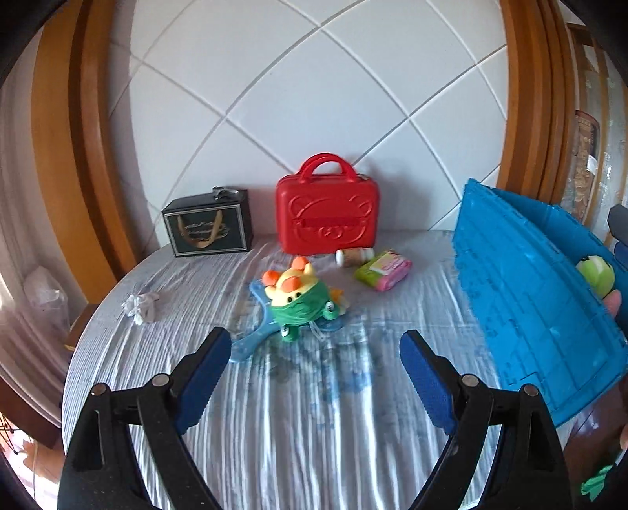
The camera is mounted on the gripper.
Input: Next: pixel (146,202) or pixel (356,354), which is closer to the camera?
Output: Pixel (356,354)
Input: Now determine: the white wall at pixel (314,98) or pixel (230,387), which is farther from the camera?
Output: The white wall at pixel (314,98)
Input: How far is the red case at pixel (327,214) away from pixel (233,379)?
Output: Roughly 18.1 in
Input: Please estimate how far pixel (494,150) lies from the white wall at pixel (314,98).
Output: Roughly 29.0 in
Input: Does the camera see pixel (233,379) from a shorter distance than the red case at pixel (327,214)?
Output: Yep
Input: Which sits further from the lens, pixel (494,150) or pixel (402,425)?
Output: Pixel (494,150)
Input: what depth is pixel (248,153) at
Output: Roughly 26.5 in
